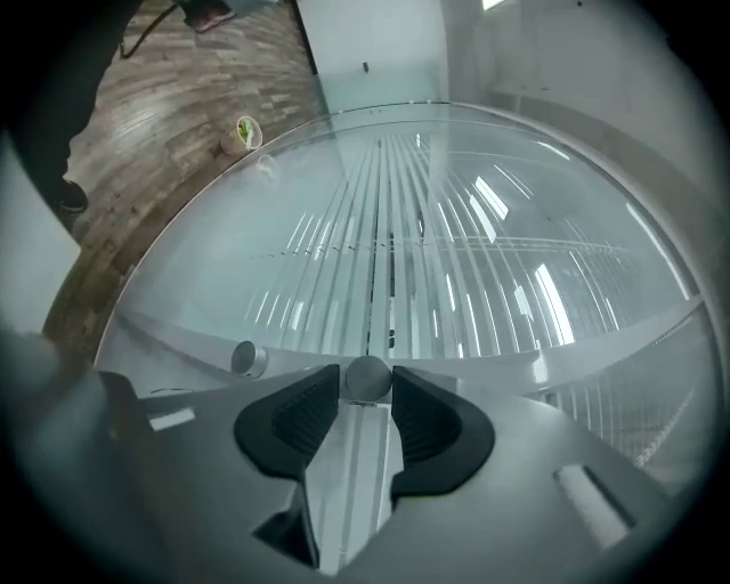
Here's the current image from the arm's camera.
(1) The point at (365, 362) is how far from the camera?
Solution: It's roughly 9.9cm from the lens.
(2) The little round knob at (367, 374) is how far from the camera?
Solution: It's roughly 9.7cm from the lens.
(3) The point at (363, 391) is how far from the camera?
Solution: It's roughly 9.6cm from the lens.
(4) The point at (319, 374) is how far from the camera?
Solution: It's roughly 8.1cm from the lens.
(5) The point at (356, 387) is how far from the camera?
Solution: It's roughly 9.7cm from the lens.
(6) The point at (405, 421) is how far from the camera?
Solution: It's roughly 7.6cm from the lens.
